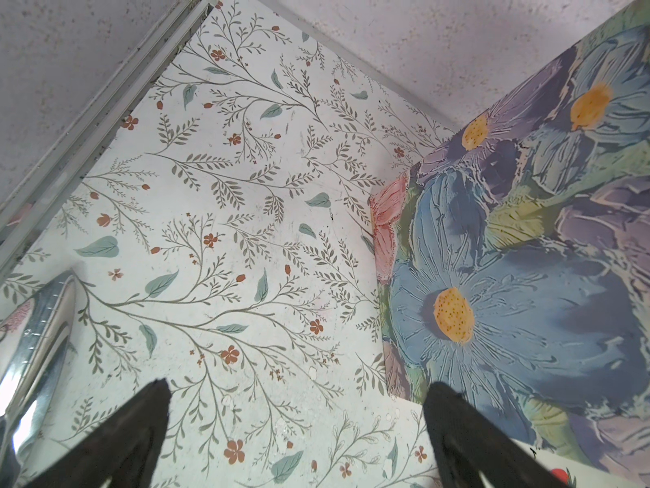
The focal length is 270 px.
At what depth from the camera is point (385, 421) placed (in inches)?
11.25

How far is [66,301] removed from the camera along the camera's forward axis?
0.200 metres

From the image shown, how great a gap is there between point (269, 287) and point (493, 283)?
0.618 ft

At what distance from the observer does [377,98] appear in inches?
15.24

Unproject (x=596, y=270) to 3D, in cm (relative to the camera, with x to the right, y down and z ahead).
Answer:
(11.8, 1.1, 13.0)

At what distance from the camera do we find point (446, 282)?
0.214 meters

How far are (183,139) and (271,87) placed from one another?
0.411ft

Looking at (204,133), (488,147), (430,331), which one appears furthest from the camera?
(204,133)

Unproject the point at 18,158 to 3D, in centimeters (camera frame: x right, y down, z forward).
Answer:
(-29.9, -7.8, 23.9)

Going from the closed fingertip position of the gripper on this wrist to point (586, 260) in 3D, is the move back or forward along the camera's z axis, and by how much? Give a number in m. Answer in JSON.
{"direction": "forward", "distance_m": 0.039}

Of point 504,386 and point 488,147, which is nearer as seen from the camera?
point 504,386

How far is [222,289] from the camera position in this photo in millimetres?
258

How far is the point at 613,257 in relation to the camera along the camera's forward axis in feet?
0.411

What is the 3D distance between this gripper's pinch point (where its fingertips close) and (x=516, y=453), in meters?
0.060

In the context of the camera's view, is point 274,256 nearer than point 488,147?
No

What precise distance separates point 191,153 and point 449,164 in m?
0.247

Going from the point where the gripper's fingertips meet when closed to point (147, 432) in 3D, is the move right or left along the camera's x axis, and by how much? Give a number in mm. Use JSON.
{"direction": "left", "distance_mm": 47}

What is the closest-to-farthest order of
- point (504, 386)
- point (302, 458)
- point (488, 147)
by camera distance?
point (504, 386)
point (488, 147)
point (302, 458)

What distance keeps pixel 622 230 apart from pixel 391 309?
7.49 inches

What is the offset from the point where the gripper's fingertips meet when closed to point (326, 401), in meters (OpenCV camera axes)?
(0.009, 0.095, 0.174)

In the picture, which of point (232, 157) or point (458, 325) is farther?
point (232, 157)

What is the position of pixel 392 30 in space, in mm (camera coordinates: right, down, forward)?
(89, -270, 376)

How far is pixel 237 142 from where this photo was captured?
0.297 meters

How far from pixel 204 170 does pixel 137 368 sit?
18.5 cm

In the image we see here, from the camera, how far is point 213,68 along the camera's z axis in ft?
1.010

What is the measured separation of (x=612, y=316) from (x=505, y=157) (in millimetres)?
95

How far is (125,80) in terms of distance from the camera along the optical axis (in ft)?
0.965
